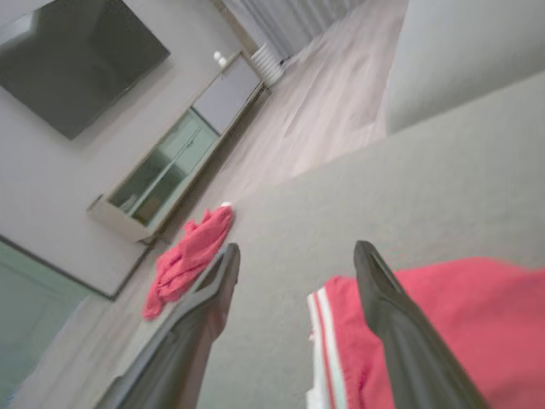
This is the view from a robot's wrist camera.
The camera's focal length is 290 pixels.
1. Roughly how far is the spot at 106,217 from the spot at 59,333 in the actual scene (feet)? Digits only.
3.7
2. Which is the closer of the two, the spot at 497,309 or the spot at 59,333?
spot at 497,309
3. i need the depth for the spot at 27,331
(Unit: feet) Digits only.
7.0
4. How far is it from the spot at 497,309 over to the spot at 13,336 (feet)? Digits only.
9.7
5. Camera distance of the spot at 103,40 (feet)? Digits only.
7.6
6. Say the depth of the spot at 178,175. (Unit: feet) Digits only.
7.5
